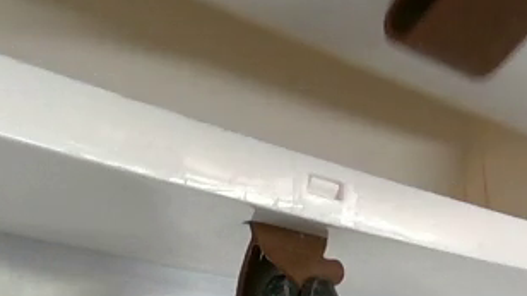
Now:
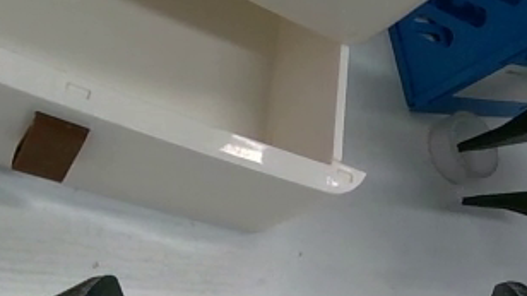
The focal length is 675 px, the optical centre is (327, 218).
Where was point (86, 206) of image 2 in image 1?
out of view
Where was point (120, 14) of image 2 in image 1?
hidden
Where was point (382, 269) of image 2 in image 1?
out of view
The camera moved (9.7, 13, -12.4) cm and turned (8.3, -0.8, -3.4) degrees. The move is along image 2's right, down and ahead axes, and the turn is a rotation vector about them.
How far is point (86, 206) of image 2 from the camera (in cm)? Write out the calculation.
Match in image 1: out of view, so can't triangulate
Depth by eye ~ 31.4 cm
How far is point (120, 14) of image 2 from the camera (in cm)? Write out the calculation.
Match in image 1: hidden, so can't triangulate
Depth by eye ~ 34.9 cm
